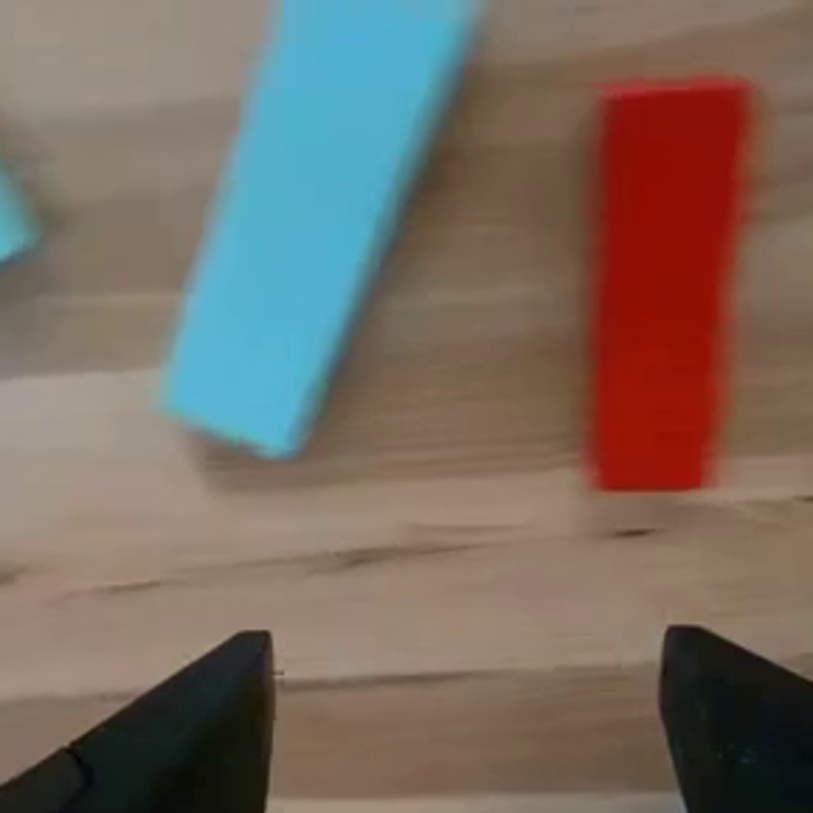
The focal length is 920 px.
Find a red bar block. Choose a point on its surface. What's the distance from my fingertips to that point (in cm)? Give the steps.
Where the fingertips would meet: pixel (481, 662), depth ≈ 10.9 cm
Red bar block: pixel (676, 125), depth ≈ 16.3 cm
Ahead = object depth - fingertip depth = 16.3 - 10.9 = 5.4 cm
Right of the fingertips ≈ 4.0 cm
Down from the fingertips ≈ -8.7 cm
Distance = √(ahead² + right² + down²) = √(5.4² + 4.0² + (-8.7)²) = 11.0 cm
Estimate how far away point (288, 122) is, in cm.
16.4
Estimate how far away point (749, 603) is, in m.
0.23
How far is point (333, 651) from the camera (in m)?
0.25
